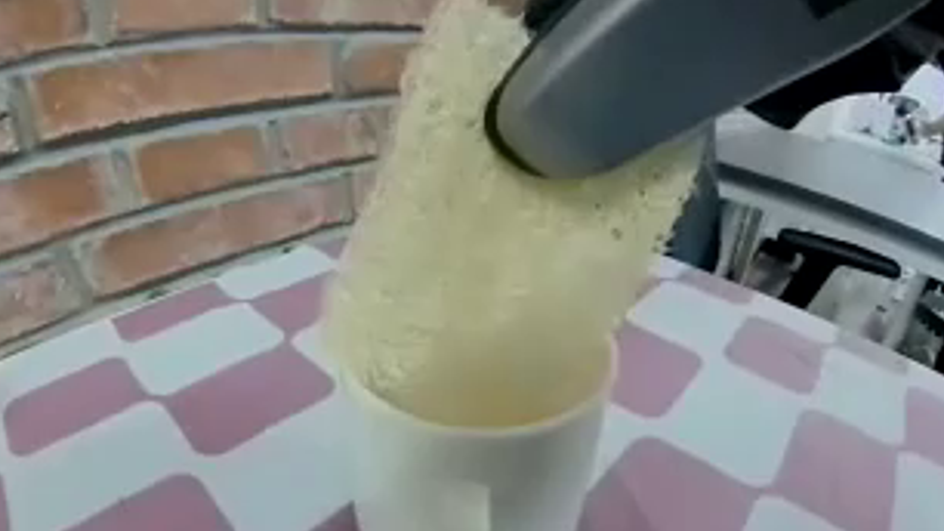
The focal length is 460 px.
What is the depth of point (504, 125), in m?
0.084
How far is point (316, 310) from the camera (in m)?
0.332
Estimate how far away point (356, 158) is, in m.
0.433
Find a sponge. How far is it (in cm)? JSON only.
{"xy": [485, 282], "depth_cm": 10.5}
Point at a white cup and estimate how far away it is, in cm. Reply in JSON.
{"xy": [529, 486], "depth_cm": 12.2}
